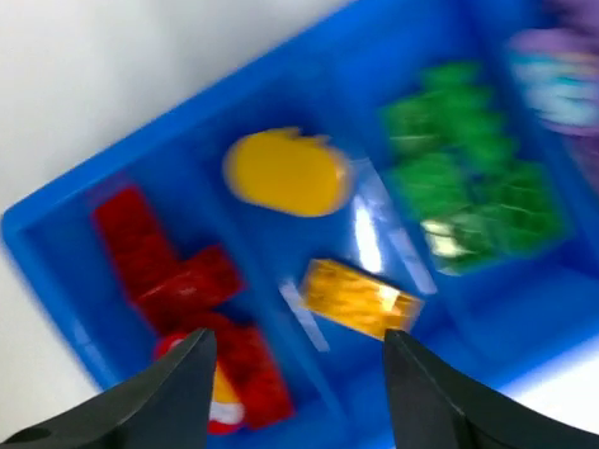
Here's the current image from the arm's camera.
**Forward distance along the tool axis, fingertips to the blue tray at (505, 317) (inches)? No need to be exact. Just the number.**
3

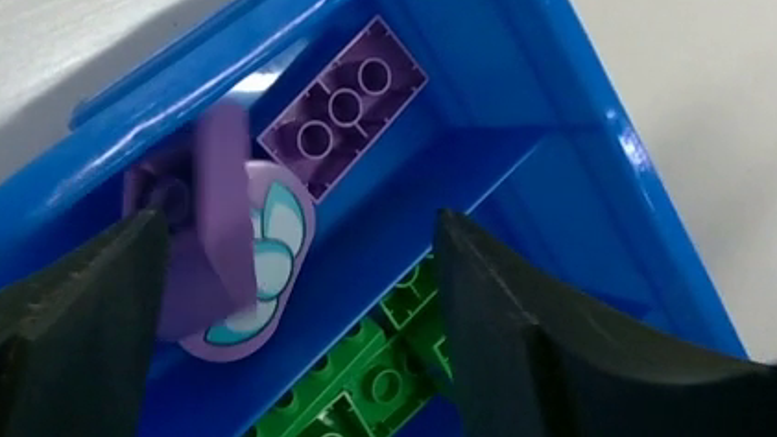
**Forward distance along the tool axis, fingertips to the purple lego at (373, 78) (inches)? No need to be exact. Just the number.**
4

